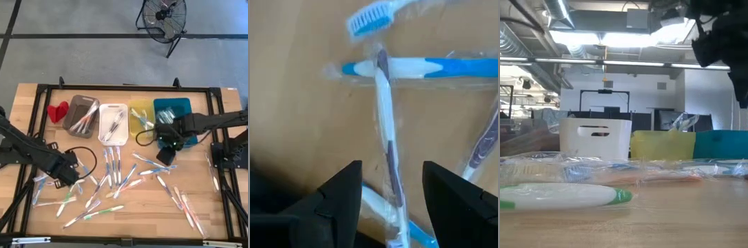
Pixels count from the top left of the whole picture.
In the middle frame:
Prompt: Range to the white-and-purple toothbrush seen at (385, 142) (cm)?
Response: 17.0 cm

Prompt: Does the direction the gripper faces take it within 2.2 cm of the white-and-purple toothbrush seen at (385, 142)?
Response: yes

